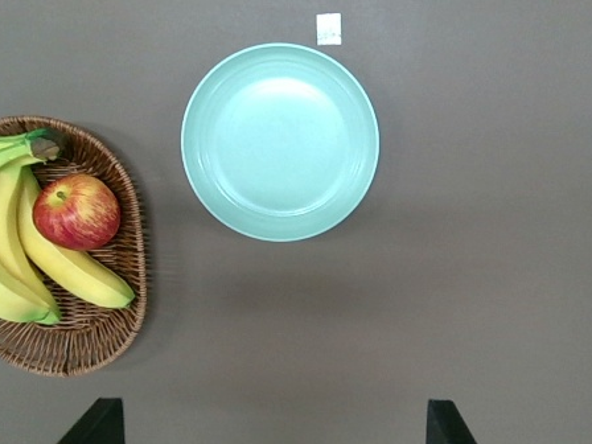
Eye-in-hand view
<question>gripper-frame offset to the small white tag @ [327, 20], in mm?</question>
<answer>27 mm right / 227 mm up / 368 mm forward</answer>
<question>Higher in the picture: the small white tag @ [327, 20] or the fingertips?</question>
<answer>the small white tag @ [327, 20]</answer>
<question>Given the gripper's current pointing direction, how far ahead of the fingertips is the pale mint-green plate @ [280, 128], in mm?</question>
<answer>about 374 mm</answer>
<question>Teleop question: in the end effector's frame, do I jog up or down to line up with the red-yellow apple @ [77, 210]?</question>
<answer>up</answer>
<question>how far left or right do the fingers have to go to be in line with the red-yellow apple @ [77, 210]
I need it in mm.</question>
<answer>206 mm left</answer>
